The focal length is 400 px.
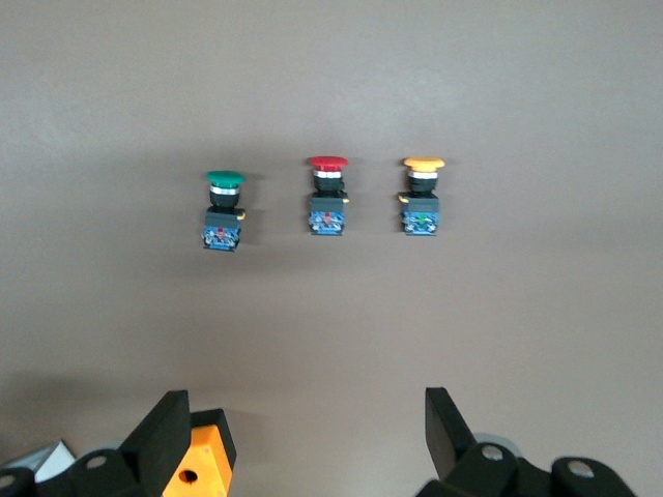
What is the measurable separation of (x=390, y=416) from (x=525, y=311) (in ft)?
0.703

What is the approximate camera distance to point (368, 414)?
511 millimetres

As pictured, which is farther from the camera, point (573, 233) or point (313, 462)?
point (313, 462)

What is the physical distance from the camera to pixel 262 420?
50.9 centimetres

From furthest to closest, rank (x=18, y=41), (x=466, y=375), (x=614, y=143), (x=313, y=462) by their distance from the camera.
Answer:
(x=313, y=462) > (x=466, y=375) > (x=614, y=143) > (x=18, y=41)

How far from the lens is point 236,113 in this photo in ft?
1.313

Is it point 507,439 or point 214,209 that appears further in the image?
point 507,439

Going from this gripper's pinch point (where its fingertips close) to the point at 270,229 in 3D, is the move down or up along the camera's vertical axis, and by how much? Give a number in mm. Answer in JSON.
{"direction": "up", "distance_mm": 82}

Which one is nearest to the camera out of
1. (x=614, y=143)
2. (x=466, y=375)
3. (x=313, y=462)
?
(x=614, y=143)

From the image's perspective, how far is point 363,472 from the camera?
539 mm

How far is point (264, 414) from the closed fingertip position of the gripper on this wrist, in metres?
0.381

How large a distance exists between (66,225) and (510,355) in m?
0.533

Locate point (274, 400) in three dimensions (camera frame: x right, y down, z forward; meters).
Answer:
(-0.075, 0.188, 0.500)

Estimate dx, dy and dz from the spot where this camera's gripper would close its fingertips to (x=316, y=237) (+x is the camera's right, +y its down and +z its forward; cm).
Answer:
(-0.8, -7.3, 27.7)

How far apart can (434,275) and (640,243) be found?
239 millimetres

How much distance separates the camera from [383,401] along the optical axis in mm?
506

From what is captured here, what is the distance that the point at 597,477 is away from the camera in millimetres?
92

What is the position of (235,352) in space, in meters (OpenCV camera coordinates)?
(-0.118, 0.123, 0.479)

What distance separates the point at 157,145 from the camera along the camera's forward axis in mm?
407

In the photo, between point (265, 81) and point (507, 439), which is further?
point (507, 439)

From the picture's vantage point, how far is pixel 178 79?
1.277 feet

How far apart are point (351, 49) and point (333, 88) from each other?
4.0 cm

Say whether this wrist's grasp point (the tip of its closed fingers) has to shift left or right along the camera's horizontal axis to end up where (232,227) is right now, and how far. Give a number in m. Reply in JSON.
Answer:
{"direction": "left", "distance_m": 0.092}

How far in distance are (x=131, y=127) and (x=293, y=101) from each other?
166 mm

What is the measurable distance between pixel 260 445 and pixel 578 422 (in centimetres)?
42.0

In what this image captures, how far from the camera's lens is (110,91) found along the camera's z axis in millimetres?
391

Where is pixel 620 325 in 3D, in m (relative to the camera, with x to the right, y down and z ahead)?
(0.349, 0.092, 0.484)
